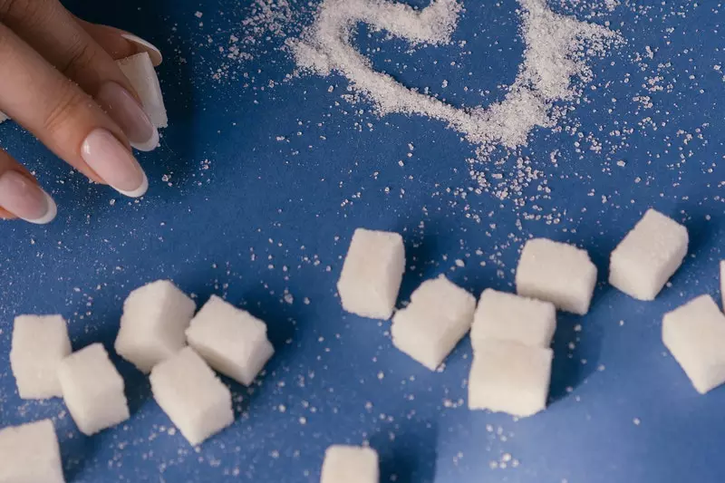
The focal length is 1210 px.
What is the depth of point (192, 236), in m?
0.257
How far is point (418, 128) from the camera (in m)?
0.270
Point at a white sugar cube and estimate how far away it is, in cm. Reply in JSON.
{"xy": [192, 396], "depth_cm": 23.0}
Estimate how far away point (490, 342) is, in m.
0.232
